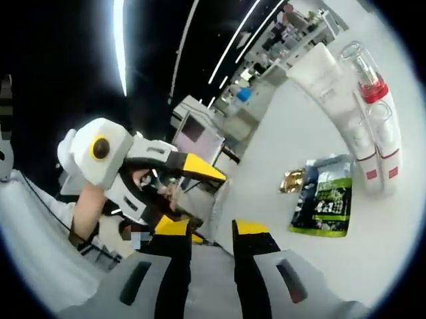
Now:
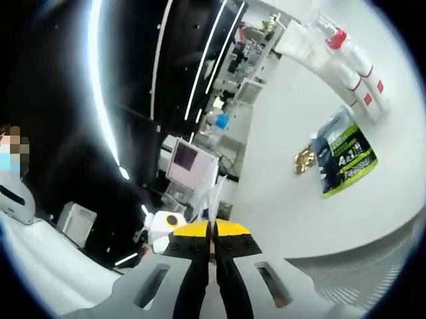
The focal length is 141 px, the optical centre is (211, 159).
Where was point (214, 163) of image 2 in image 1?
[218, 143]
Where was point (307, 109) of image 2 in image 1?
[319, 128]
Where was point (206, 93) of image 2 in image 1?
[235, 62]
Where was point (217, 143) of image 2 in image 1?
[234, 114]
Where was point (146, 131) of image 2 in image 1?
[157, 100]
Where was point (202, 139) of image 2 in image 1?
[222, 106]
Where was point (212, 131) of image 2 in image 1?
[232, 101]
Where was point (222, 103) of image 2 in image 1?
[250, 76]
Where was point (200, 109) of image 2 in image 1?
[226, 76]
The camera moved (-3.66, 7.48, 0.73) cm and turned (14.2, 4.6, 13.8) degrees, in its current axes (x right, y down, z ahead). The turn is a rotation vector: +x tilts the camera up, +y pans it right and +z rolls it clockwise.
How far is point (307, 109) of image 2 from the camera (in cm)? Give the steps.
Match in image 1: (319, 128)
Lens distortion: too large to triangulate
Estimated depth ≈ 31.9 cm
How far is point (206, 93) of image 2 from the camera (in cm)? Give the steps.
Match in image 1: (235, 62)
Lens distortion: too large to triangulate
Estimated depth ≈ 460.3 cm
